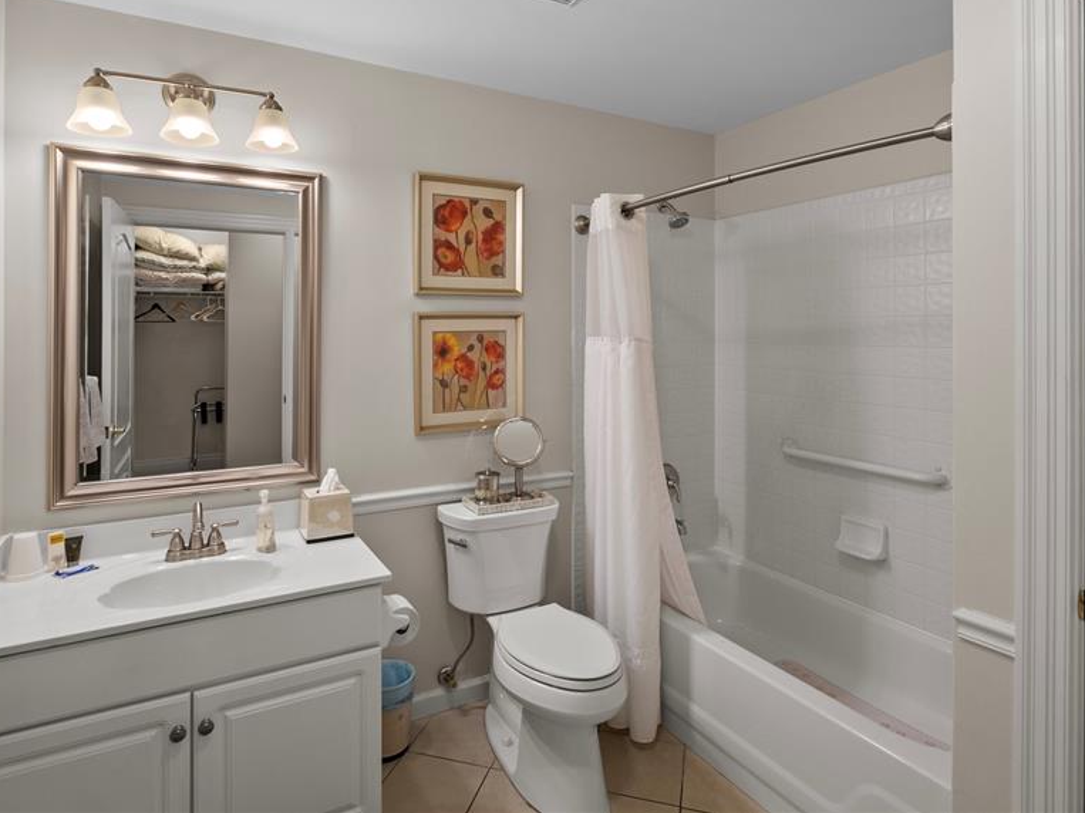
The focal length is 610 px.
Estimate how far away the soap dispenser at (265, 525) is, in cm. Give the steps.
Edges: (266, 489), (266, 553)
Actual span: about 20.4 cm
Span in pixels = 553 - 489 = 64 px
Depth = focal length * actual span / span in pixels = 610 * 20.4 / 64 = 194.4 cm
